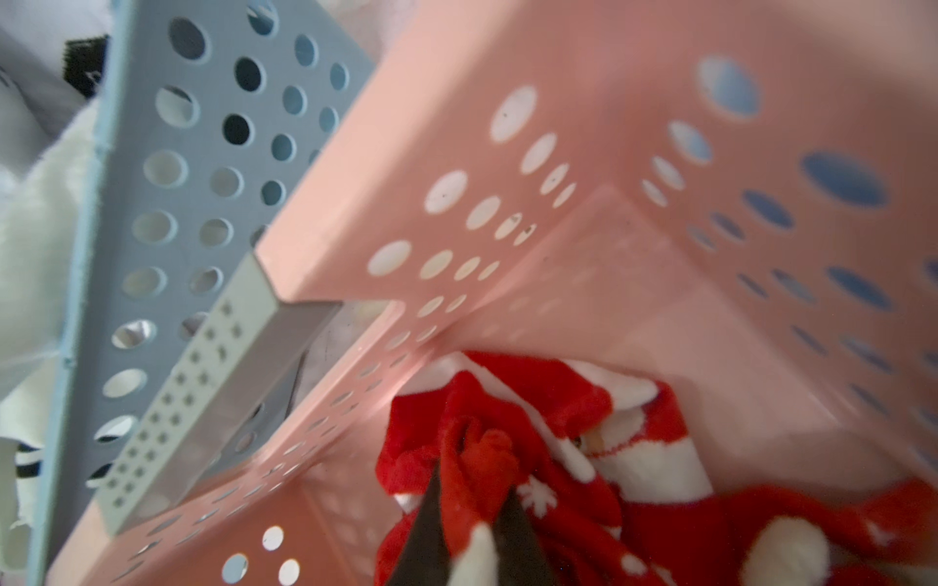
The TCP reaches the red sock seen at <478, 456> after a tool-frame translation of 0.1 inches to the right, 0.7 inches up and 0.4 inches back.
